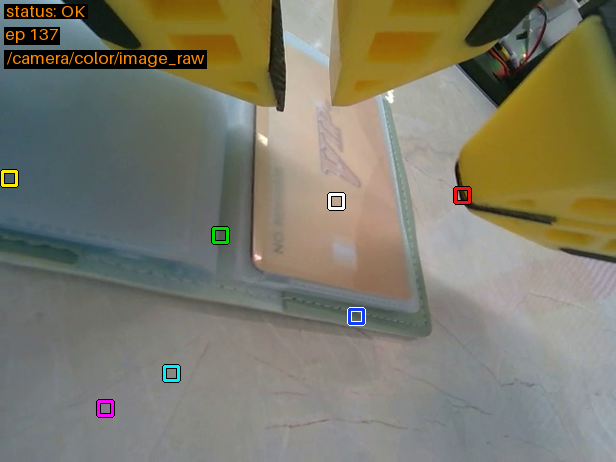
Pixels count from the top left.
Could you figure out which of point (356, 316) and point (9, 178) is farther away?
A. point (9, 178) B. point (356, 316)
B. point (356, 316)
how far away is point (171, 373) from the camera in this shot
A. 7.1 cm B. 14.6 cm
A. 7.1 cm
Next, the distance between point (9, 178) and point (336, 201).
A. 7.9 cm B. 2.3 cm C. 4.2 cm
A. 7.9 cm
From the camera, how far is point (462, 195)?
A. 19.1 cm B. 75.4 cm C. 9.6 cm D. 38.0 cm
C. 9.6 cm
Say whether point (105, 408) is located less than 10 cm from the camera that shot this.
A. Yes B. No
A. Yes
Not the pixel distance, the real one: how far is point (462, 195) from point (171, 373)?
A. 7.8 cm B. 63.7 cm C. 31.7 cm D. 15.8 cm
A. 7.8 cm
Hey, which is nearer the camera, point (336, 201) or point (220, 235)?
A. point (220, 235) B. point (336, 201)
A. point (220, 235)
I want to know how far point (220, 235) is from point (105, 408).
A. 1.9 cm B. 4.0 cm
B. 4.0 cm
